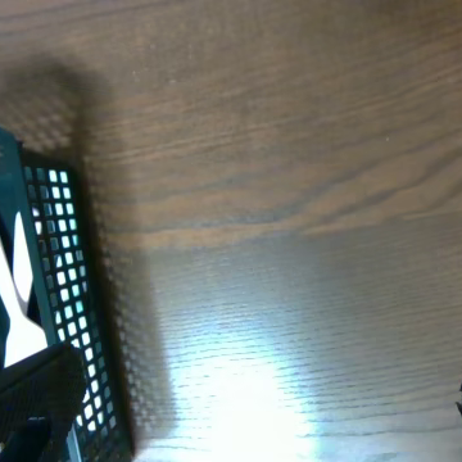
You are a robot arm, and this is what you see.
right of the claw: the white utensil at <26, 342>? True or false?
False
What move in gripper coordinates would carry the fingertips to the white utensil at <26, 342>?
19.8 cm to the left / 15.1 cm down / 19.3 cm forward
